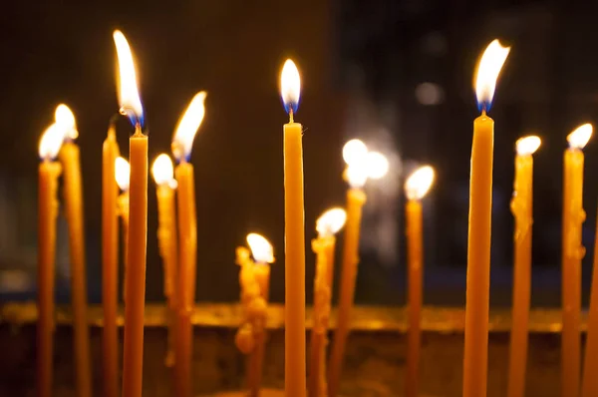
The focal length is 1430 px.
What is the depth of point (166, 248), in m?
0.613
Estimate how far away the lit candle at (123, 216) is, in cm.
61.9
